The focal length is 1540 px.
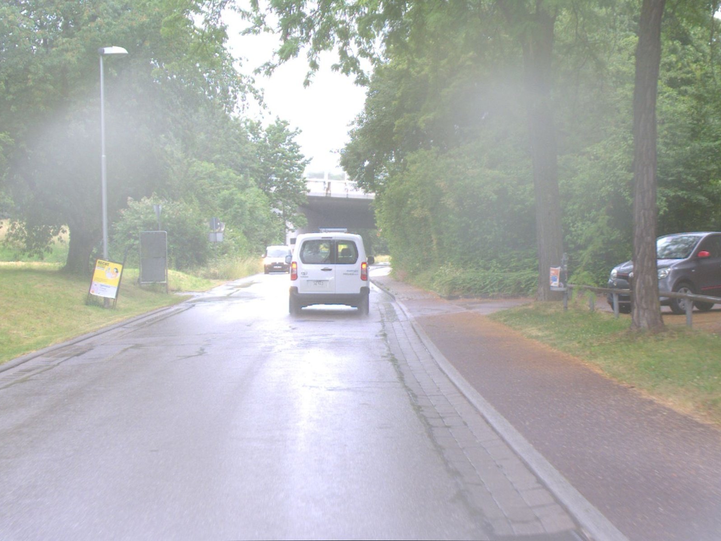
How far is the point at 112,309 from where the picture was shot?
3389 cm

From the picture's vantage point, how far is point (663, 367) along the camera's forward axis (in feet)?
52.1

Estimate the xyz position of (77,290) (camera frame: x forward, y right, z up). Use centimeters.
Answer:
(3714, -681, -47)

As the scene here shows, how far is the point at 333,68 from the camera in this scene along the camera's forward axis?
114ft

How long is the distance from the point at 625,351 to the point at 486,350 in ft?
8.56

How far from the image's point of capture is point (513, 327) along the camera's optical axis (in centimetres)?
2507

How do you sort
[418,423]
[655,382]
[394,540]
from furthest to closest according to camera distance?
[655,382]
[418,423]
[394,540]

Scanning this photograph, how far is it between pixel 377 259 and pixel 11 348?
12.3 m

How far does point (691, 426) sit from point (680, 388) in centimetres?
229

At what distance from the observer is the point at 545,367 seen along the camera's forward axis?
695 inches

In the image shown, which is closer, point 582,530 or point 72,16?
point 582,530

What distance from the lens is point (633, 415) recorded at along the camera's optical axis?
12774 millimetres

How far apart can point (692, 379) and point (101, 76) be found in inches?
1138

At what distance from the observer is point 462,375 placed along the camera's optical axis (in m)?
17.1

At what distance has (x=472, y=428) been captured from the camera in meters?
12.7

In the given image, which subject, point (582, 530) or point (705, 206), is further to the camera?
point (705, 206)

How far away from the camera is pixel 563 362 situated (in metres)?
18.1

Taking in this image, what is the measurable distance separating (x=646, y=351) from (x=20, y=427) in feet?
25.5

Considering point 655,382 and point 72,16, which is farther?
point 72,16

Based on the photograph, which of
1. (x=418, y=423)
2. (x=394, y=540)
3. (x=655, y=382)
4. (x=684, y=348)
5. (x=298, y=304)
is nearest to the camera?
(x=394, y=540)

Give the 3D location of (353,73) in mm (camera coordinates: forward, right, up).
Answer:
(34425, -153, 4354)

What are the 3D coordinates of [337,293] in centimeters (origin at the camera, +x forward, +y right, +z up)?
(3332, -49, -49)

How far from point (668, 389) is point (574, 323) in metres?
10.6
